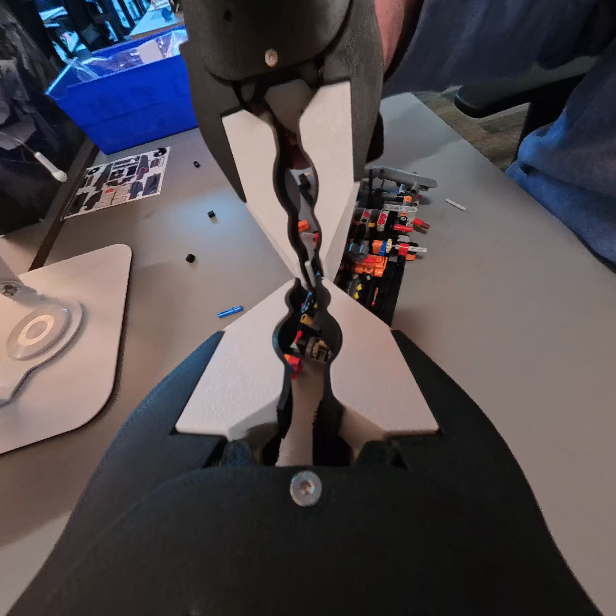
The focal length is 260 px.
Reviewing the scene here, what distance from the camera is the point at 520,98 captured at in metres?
0.353

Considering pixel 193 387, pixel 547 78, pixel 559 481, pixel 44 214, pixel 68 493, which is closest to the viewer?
pixel 193 387

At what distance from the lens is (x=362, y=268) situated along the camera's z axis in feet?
0.736

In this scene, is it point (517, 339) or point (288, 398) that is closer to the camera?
point (288, 398)

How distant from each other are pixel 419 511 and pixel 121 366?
276 millimetres

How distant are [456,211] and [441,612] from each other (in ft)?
1.040

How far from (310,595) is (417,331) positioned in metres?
0.200

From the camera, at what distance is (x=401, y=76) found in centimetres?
20.1

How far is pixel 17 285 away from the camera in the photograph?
0.290m

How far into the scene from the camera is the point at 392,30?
0.147 meters

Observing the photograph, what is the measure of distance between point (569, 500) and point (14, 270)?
1.952 ft

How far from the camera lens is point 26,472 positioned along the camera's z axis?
203 mm

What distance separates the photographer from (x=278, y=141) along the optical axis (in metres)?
0.131

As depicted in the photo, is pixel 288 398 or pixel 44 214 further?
pixel 44 214

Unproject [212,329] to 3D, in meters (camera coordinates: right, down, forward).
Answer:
(-0.091, 0.020, 0.248)

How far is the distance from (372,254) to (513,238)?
0.136 metres

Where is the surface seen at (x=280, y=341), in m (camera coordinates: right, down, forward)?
(-0.010, 0.012, 0.096)

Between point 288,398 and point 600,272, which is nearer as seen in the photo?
point 288,398

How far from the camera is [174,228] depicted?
1.117 ft

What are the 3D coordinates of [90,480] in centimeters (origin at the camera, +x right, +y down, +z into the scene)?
(-16.2, 12.8, 19.3)

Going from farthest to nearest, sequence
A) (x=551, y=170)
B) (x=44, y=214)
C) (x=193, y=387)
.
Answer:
1. (x=44, y=214)
2. (x=551, y=170)
3. (x=193, y=387)

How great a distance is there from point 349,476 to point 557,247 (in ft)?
0.985

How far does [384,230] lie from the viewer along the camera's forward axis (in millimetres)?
241
